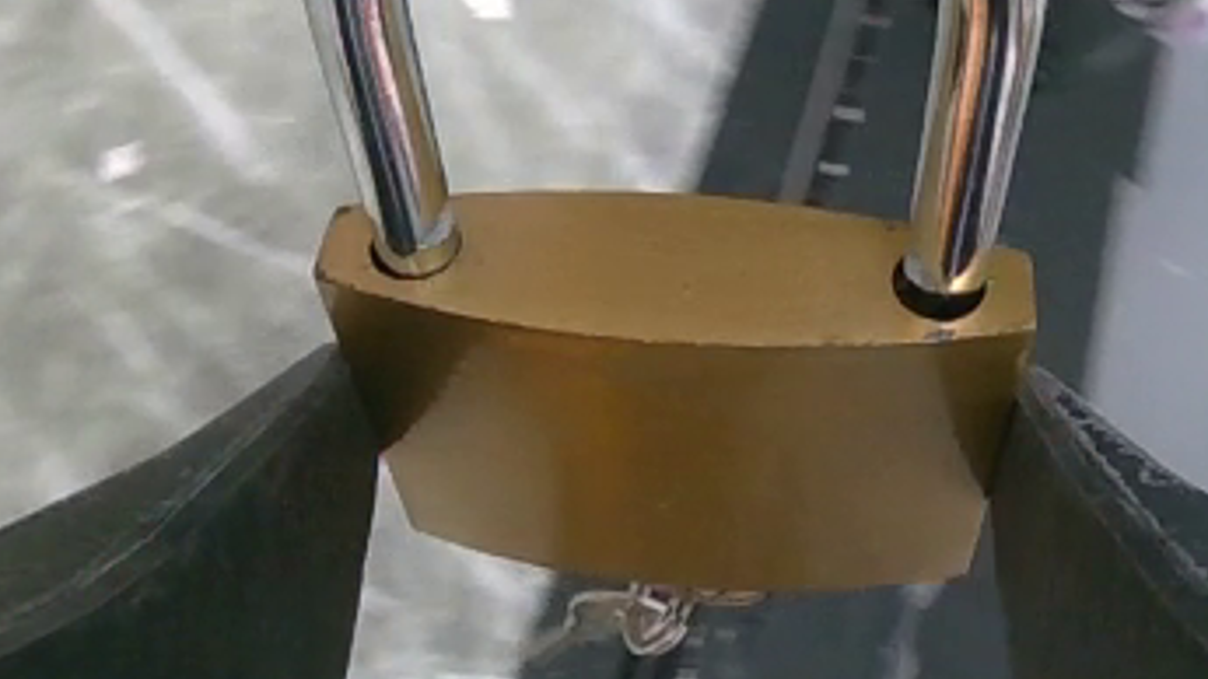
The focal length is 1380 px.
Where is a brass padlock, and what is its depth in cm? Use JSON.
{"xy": [628, 386], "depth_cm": 12.6}
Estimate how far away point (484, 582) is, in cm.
33.3
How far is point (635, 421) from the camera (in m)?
0.13
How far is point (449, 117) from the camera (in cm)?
36.0
